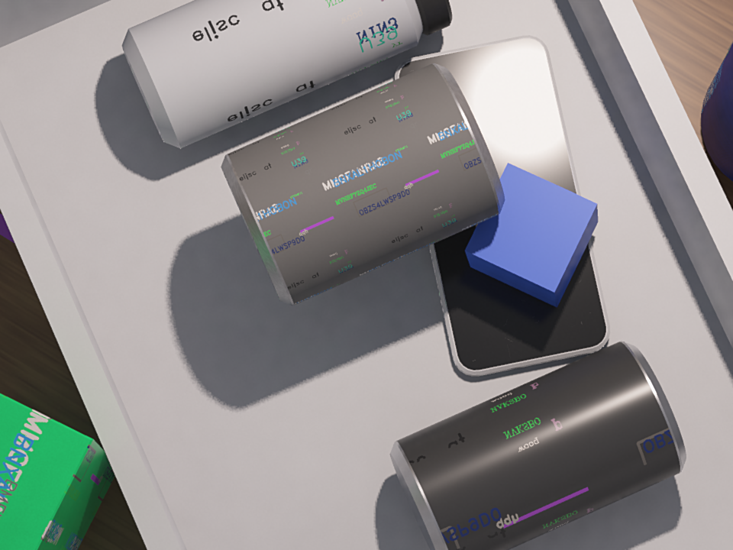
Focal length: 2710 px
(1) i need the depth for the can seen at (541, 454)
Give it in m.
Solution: approx. 1.21 m
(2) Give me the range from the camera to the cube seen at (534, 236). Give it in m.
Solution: approx. 1.23 m
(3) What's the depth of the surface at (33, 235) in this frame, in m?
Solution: approx. 1.22 m
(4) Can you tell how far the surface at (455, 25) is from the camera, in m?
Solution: approx. 1.31 m
